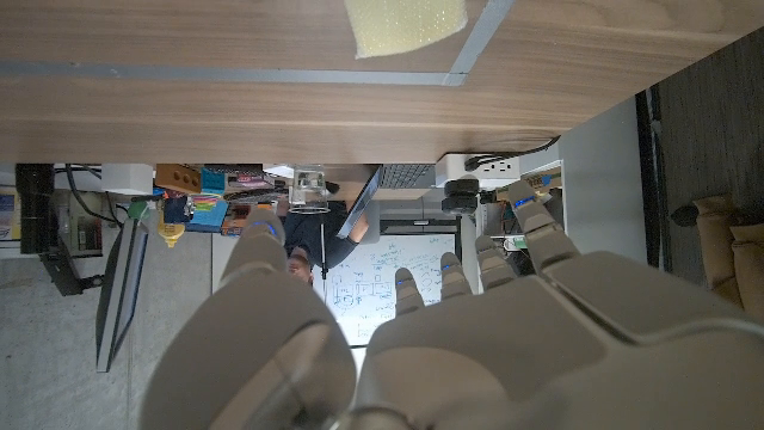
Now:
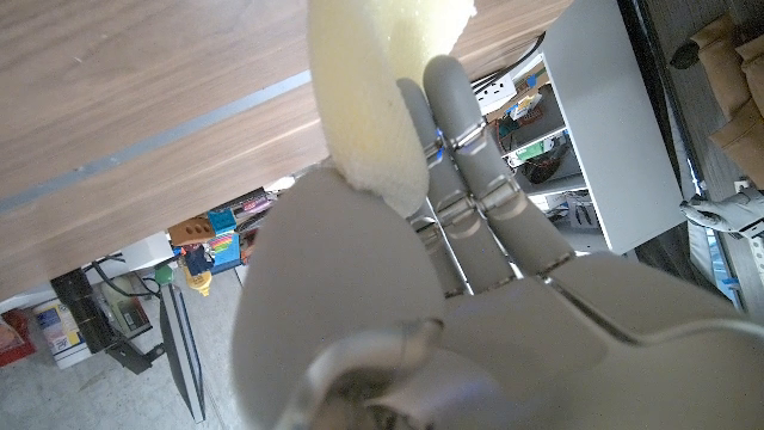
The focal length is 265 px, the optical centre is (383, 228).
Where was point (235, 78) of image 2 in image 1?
[254, 47]
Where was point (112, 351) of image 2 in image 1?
[48, 262]
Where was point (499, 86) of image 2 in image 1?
[506, 166]
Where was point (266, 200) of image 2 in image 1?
[262, 180]
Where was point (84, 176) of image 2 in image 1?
[78, 73]
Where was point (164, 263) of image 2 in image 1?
[142, 198]
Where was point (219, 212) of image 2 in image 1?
[212, 171]
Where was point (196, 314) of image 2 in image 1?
[153, 262]
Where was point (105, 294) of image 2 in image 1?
[70, 204]
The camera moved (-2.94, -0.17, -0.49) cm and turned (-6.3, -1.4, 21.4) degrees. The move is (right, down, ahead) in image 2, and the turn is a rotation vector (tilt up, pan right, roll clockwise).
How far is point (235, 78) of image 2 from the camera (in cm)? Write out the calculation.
Same point in image 1: (254, 47)
Lens distortion: small, but non-square pixels can throw off triangulation
Depth by eye ≈ 20.7 cm
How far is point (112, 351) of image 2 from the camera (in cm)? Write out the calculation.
Same point in image 1: (48, 262)
Lens distortion: small, but non-square pixels can throw off triangulation
Depth by eye ≈ 74.5 cm
